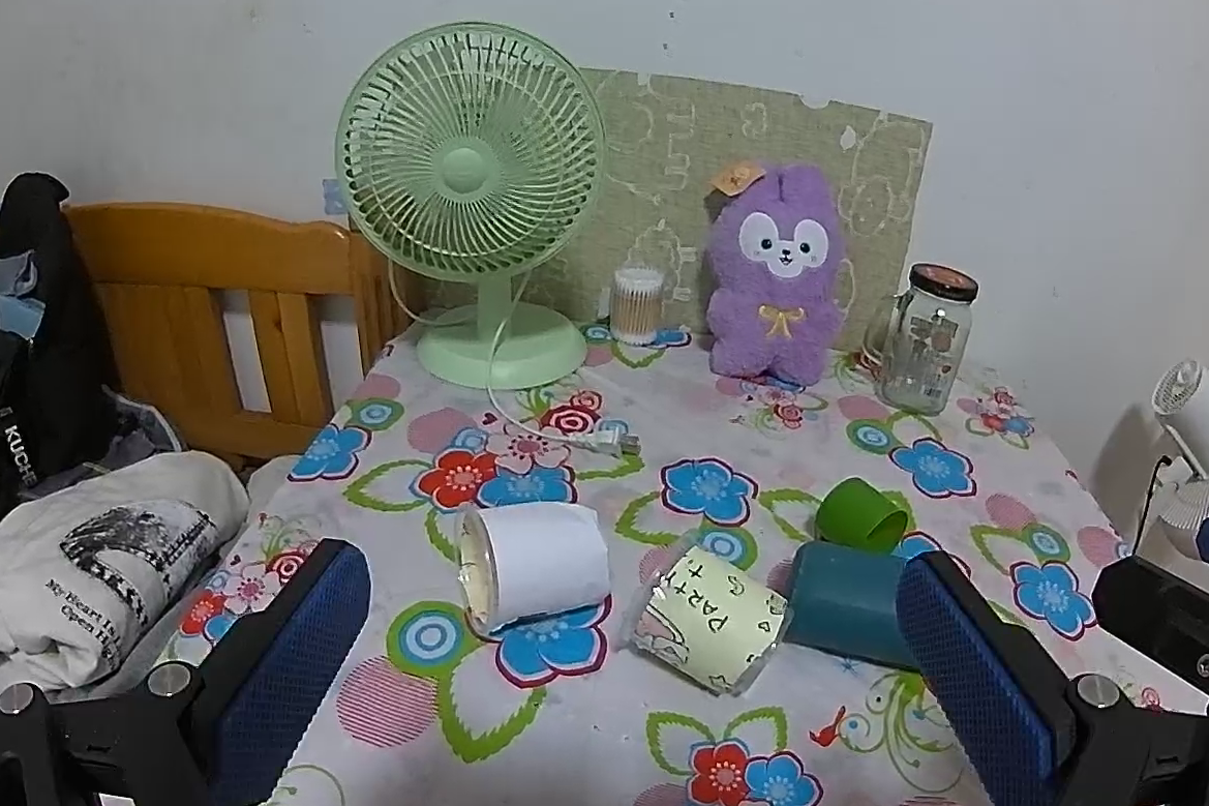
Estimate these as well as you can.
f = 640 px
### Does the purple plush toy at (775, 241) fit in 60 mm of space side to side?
no

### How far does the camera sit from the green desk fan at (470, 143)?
approx. 0.441 m

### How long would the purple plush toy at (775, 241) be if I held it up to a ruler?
approx. 0.215 m

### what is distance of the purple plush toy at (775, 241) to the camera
approx. 0.609 m

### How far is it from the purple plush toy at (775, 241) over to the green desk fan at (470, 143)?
approx. 0.314 m

